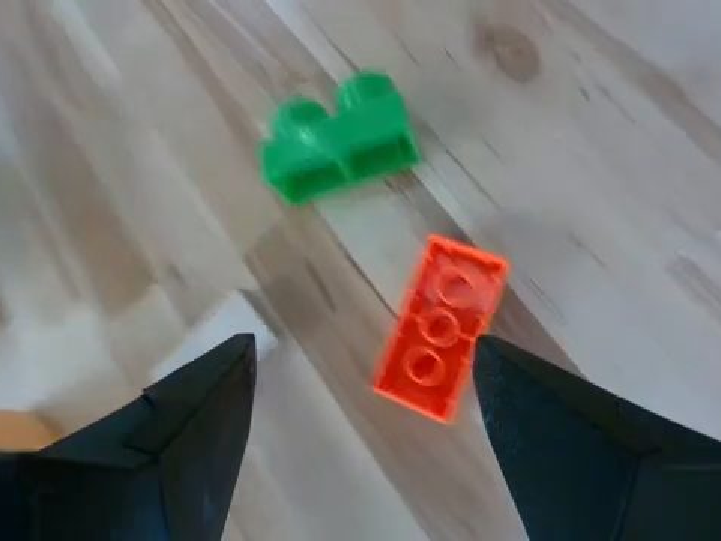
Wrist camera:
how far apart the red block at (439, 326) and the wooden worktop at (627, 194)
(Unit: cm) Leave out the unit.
9.0
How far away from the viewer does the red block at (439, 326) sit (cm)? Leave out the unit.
18.8
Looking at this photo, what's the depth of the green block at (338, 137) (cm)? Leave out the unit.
19.6
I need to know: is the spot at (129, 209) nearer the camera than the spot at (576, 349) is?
No
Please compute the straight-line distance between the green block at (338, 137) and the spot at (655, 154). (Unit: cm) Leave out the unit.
12.3
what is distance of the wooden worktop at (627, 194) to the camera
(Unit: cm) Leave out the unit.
19.5
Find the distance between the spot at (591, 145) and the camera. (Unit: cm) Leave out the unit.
20.1
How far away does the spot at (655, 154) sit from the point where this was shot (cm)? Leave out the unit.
19.4
